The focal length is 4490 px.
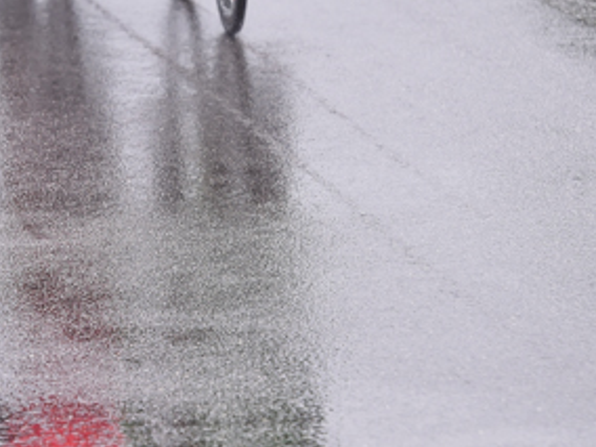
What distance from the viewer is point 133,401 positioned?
10531 mm

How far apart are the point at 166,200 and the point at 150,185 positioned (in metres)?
0.36

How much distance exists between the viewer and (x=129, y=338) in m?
11.4

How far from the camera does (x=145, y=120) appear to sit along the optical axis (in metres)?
15.7

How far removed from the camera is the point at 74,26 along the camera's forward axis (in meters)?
18.6

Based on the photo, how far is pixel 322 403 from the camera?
1041 cm

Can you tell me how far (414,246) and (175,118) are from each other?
3159 mm

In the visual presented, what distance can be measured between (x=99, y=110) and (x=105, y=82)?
745 mm

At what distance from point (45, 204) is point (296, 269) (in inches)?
66.8

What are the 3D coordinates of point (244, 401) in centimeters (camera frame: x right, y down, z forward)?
(-12, 42, 1048)

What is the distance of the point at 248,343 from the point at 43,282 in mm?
1252

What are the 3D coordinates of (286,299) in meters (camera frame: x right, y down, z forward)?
(-0.03, 0.20, 11.90)

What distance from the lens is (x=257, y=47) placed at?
17.6m

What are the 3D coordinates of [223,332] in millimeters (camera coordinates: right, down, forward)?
(-190, 278, 11436)

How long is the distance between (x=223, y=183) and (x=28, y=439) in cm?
413

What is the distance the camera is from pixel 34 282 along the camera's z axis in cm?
1237

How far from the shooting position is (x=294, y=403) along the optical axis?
1042 centimetres

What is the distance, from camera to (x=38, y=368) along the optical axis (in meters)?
11.0
